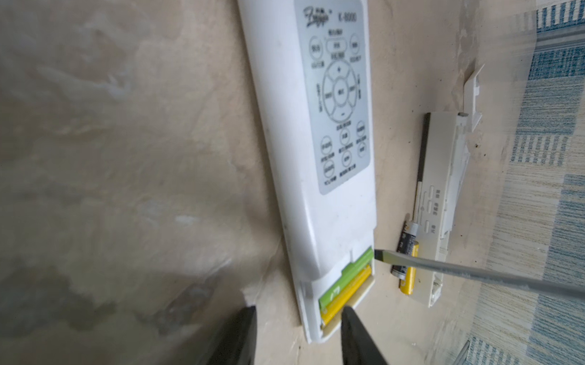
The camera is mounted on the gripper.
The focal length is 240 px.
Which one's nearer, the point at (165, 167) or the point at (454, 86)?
The point at (165, 167).
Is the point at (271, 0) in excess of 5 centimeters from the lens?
Yes.
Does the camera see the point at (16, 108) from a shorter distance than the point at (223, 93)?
Yes.
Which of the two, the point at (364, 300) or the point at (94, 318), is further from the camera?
The point at (364, 300).
